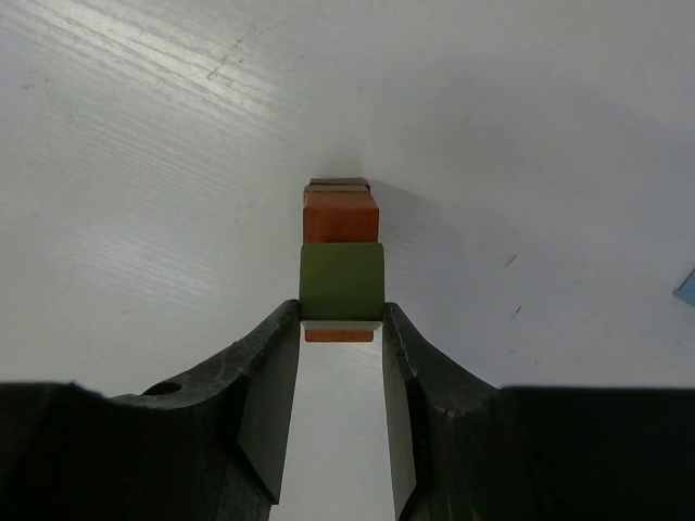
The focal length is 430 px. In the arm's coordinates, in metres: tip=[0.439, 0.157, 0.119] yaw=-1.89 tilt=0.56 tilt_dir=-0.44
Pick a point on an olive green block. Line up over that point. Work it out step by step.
Olive green block: at (341, 276)
Spot straight below the gripper: (340, 312)
Error right in the image ≈ 0.001 m
Error up in the image ≈ 0.011 m
Image right, in the arm's axes = (cos(yaw), sin(yaw)) = (cos(-1.89), sin(-1.89)) = (-0.314, -0.949)
Image up, in the arm's axes = (-sin(yaw), cos(yaw)) = (0.949, -0.314)
Move = error right × image right + error up × image up = 0.001 × (-0.314, -0.949) + 0.011 × (0.949, -0.314) = (0.010, -0.004) m
Goal = tip + move = (0.439, 0.157) + (0.010, -0.004) = (0.449, 0.153) m
Distance to move = √(0.010² + (-0.004)²) = 0.011 m
Lined up before moving (within 0.02 m)? 0.011 < 0.02, so yes
